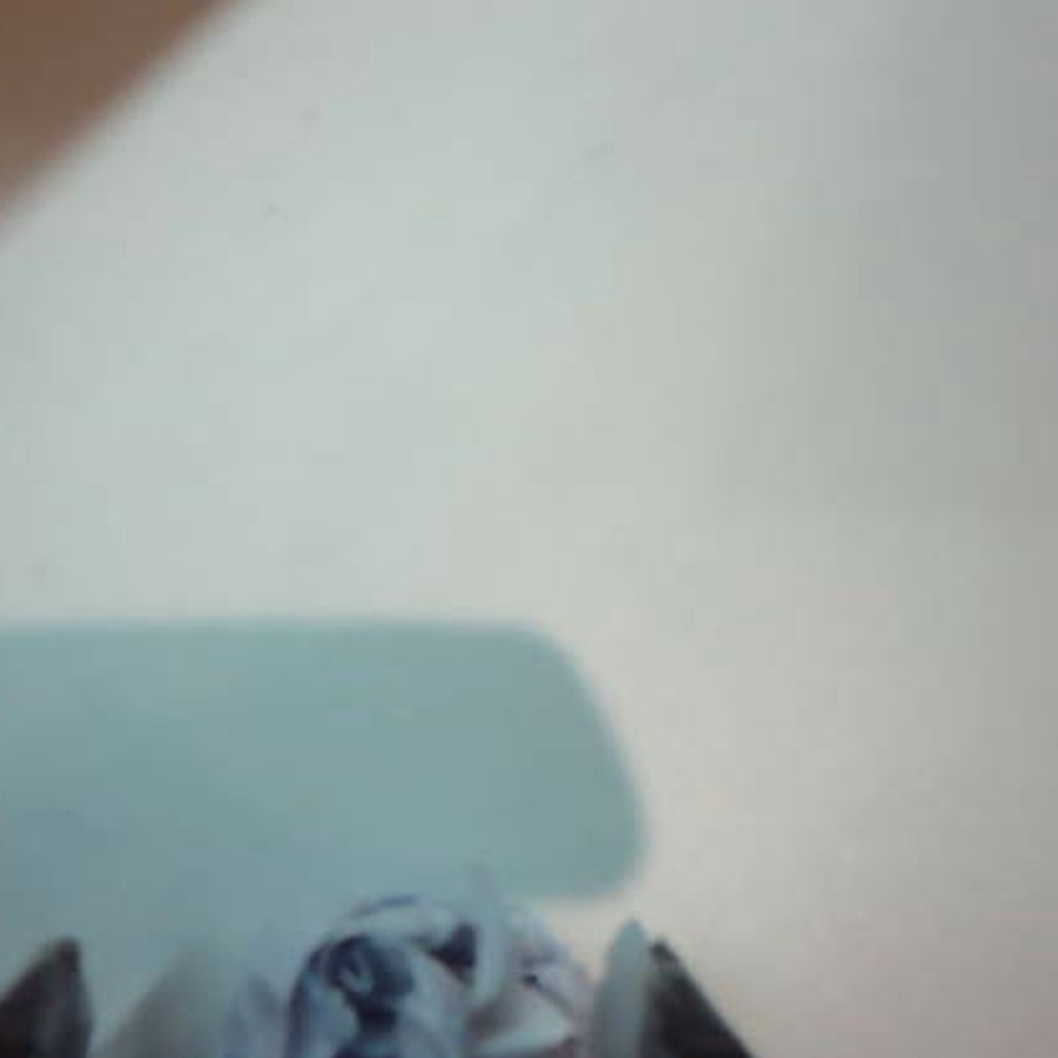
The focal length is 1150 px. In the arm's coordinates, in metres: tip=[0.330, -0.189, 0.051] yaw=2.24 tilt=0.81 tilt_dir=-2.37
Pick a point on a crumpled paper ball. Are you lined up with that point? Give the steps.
Crumpled paper ball: pixel (394, 1023)
Going straight down, the gripper lands at: (360, 989)
Error right in the image ~ 0.004 m
Error up in the image ~ -0.002 m
Image right, in the arm's axes = (cos(yaw), sin(yaw)) = (cos(2.24), sin(2.24)) = (-0.620, 0.784)
Image up, in the arm's axes = (-sin(yaw), cos(yaw)) = (-0.784, -0.620)
Move = error right * image right + error up * image up = 0.004 * (-0.620, 0.784) + (-0.002) * (-0.784, -0.620) = (-0.001, 0.004) m
Goal = tip + move = (0.330, -0.189) + (-0.001, 0.004) = (0.329, -0.185) m
Distance to move = sqrt((-0.001)**2 + 0.004**2) = 0.004 m
Lined up (within 0.02 m)? 0.004 < 0.02, so yes
